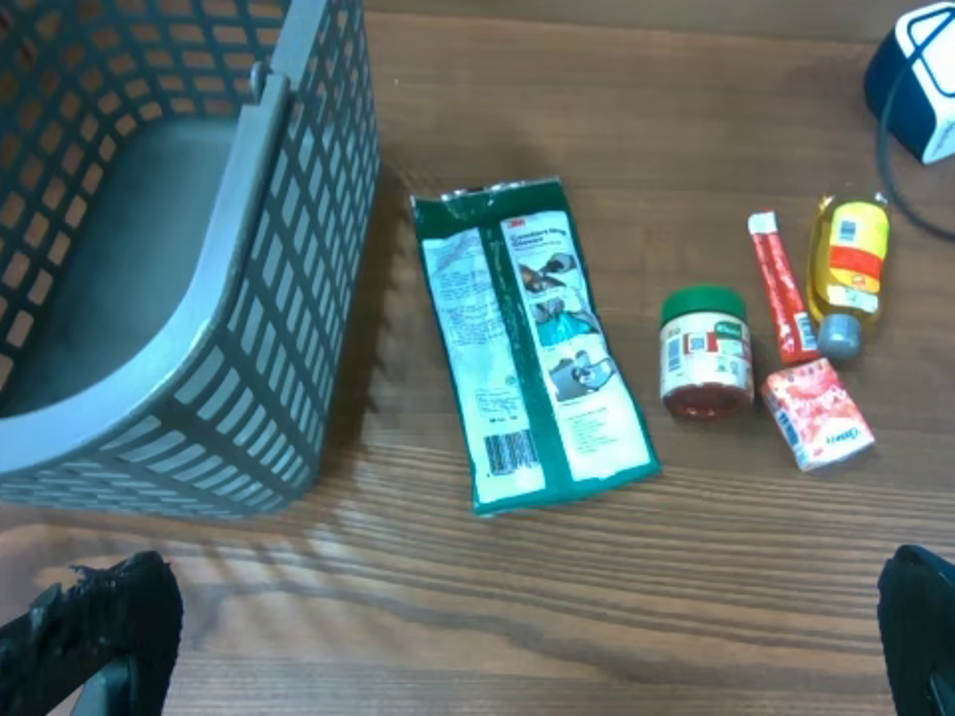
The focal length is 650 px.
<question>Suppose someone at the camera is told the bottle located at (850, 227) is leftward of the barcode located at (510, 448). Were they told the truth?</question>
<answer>No.</answer>
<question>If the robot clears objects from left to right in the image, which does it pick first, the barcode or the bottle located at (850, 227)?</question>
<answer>The barcode.</answer>
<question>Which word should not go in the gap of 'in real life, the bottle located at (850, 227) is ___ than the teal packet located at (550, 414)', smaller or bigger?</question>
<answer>Bigger.</answer>
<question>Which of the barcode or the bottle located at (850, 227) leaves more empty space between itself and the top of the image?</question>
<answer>The barcode.</answer>
